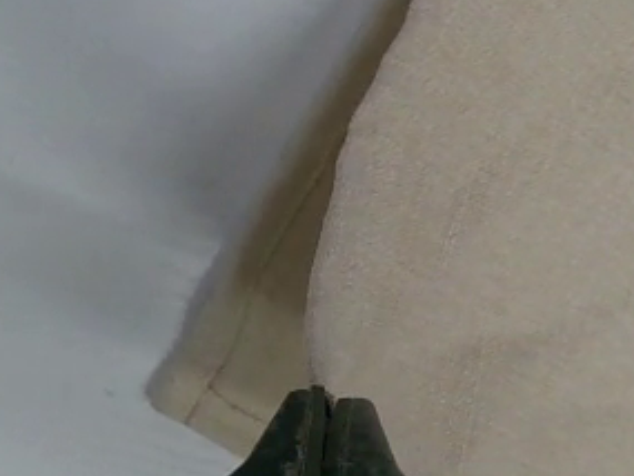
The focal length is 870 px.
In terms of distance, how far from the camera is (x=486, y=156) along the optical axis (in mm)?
208

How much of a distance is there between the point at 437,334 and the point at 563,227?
4.2 cm

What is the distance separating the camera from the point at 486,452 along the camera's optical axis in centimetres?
23.5

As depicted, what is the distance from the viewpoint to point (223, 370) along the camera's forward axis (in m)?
0.212

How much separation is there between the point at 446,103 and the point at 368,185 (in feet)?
0.085

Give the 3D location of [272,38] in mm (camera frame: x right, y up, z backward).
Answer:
(-9, 42, -189)

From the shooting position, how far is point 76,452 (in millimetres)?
210

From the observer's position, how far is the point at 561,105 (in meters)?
0.208

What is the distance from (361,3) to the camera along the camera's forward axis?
0.191 meters

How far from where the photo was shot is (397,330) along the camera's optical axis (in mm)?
216

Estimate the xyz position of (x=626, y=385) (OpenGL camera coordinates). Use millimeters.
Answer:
(88, -42, -242)

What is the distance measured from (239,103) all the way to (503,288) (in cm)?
8.1

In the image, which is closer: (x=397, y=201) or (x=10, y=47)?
(x=10, y=47)

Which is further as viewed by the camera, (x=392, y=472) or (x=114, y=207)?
(x=114, y=207)

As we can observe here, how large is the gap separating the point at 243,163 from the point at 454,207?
0.052 meters

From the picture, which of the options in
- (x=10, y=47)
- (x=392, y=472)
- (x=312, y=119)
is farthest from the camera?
(x=312, y=119)

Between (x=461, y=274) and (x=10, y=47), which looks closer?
(x=10, y=47)

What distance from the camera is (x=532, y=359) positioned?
0.751ft

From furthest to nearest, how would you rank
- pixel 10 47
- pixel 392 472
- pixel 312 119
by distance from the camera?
pixel 312 119 → pixel 10 47 → pixel 392 472

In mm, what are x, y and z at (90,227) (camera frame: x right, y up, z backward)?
(-49, 2, -193)

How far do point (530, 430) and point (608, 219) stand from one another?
0.063 meters

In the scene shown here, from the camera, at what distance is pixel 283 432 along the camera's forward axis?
11.8cm
